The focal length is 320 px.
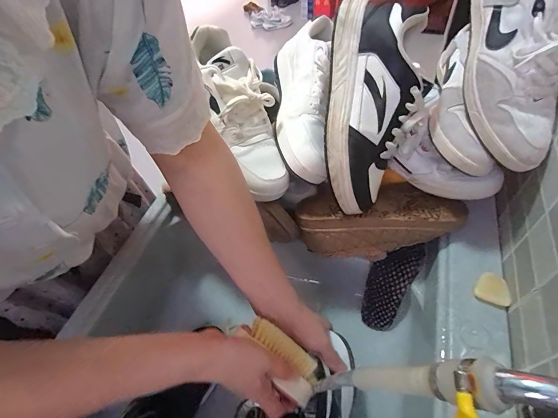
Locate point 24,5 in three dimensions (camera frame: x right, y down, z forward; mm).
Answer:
(-138, -110, 179)

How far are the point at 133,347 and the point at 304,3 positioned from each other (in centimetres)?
278.3

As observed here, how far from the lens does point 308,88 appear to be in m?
0.469

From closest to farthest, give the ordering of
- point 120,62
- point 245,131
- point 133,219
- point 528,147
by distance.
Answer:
point 120,62 < point 528,147 < point 245,131 < point 133,219

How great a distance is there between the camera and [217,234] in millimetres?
372

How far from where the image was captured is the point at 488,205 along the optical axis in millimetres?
496

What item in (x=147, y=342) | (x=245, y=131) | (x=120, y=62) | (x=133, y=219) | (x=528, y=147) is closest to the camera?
(x=120, y=62)

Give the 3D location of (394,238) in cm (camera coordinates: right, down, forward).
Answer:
(17.3, 4.4, 47.7)

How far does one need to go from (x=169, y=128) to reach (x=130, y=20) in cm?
9.6

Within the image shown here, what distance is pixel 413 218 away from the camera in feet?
1.505

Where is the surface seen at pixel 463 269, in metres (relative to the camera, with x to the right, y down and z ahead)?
(0.258, 0.085, 0.442)

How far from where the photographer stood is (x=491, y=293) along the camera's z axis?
40.9cm

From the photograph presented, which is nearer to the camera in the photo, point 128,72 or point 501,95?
point 128,72

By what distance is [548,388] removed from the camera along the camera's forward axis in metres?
0.172

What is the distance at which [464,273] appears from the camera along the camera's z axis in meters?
0.438

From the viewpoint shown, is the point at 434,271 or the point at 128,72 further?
the point at 434,271

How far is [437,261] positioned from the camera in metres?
0.474

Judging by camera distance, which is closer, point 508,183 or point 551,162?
point 551,162

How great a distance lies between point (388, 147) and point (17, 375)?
439 millimetres

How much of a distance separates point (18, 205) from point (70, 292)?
301 millimetres

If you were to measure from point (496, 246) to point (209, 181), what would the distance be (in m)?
0.415

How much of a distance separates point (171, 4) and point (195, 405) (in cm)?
51.9

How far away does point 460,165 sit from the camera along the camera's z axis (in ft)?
1.298
